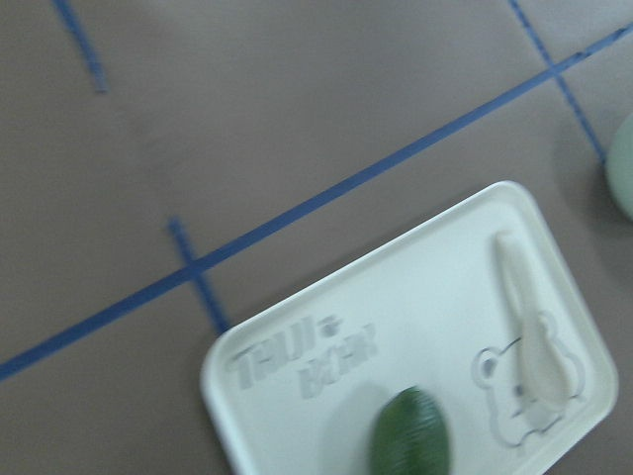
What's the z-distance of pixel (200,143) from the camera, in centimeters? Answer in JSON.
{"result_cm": 34.4}
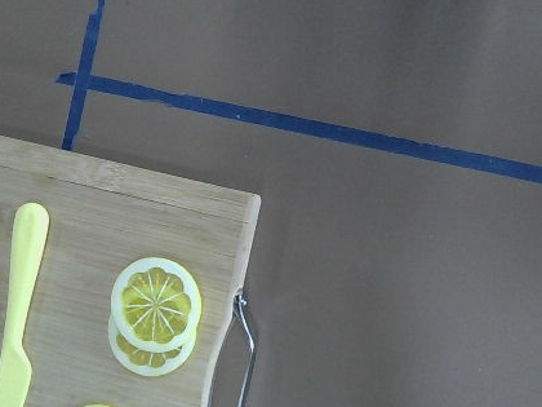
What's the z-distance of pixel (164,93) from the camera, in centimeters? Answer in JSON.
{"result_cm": 40.3}
